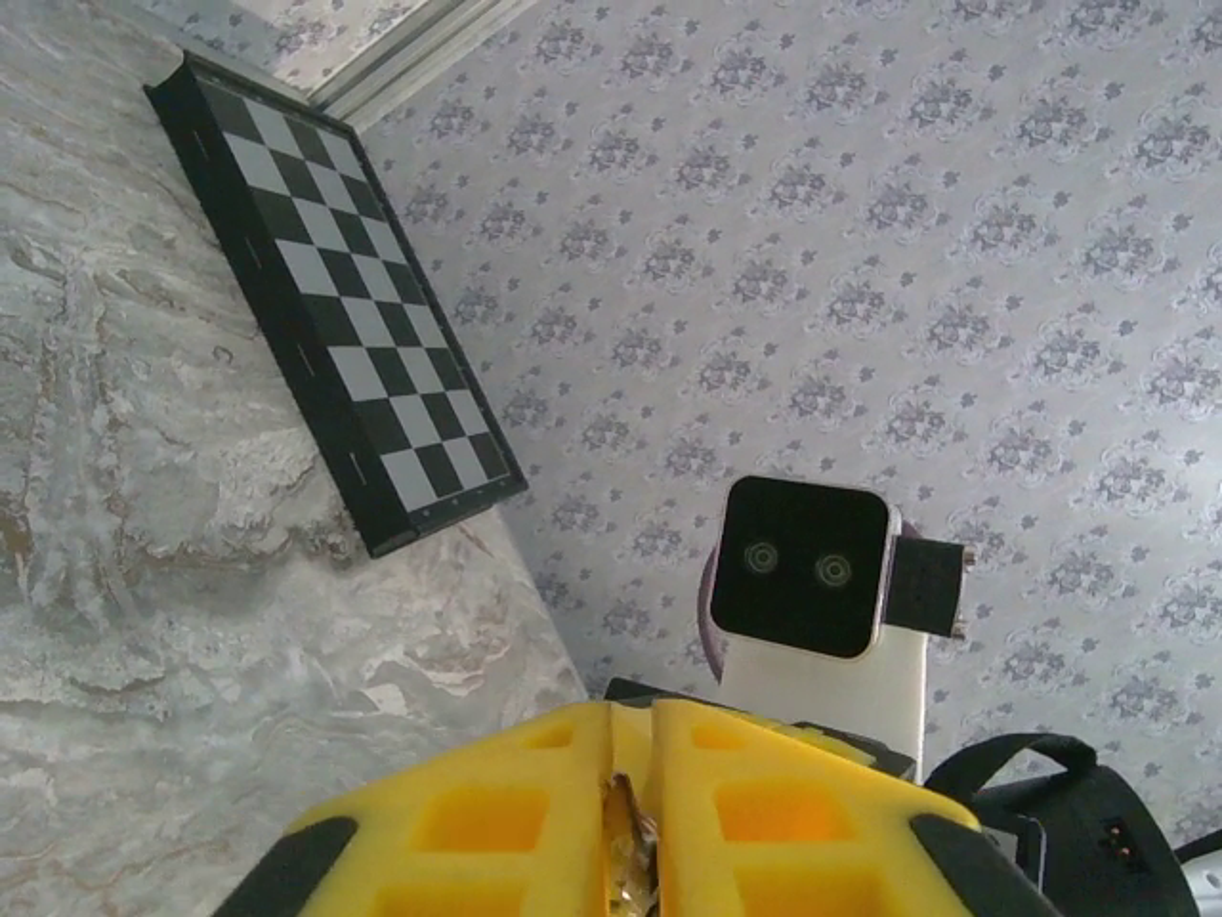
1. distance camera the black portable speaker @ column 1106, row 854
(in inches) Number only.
7.8
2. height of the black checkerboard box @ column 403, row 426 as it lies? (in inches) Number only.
1.7
